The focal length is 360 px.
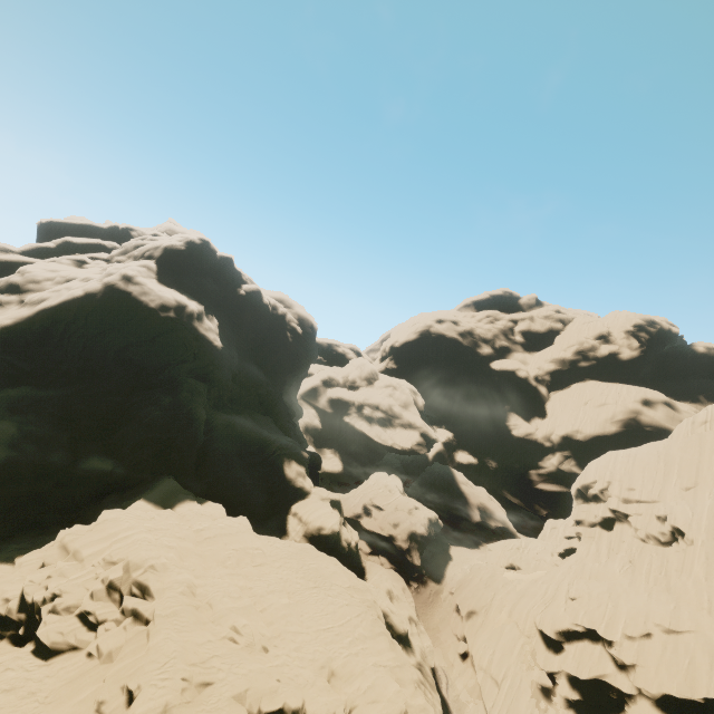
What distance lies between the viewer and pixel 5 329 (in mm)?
32438

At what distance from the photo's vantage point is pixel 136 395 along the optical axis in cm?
3728

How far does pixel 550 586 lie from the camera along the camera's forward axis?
43031 mm

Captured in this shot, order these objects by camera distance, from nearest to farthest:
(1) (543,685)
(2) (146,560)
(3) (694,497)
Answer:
1. (2) (146,560)
2. (1) (543,685)
3. (3) (694,497)

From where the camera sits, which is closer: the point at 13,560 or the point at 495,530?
the point at 13,560

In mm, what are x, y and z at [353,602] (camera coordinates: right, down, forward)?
(-303, 19089, 27703)

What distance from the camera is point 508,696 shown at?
33.6 meters

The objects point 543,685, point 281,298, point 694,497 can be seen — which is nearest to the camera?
point 543,685

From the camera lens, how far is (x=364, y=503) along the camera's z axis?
59188 millimetres

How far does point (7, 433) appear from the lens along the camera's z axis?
2705cm

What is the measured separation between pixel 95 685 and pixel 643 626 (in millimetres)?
40592

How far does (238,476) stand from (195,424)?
7851 mm

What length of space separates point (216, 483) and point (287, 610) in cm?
1869

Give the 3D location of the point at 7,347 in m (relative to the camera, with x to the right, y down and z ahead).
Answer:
(-31.96, -0.87, 32.62)

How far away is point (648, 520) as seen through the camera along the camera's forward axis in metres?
44.0

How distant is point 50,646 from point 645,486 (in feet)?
199

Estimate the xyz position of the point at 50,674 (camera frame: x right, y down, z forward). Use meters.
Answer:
(-13.42, 13.91, 15.64)

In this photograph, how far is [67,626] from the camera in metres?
17.4

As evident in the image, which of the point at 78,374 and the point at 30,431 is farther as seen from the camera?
the point at 78,374

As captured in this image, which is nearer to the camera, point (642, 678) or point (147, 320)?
point (642, 678)

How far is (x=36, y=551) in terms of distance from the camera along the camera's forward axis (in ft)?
69.9

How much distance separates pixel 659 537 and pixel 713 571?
894 centimetres

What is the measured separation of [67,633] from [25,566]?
19.8 ft
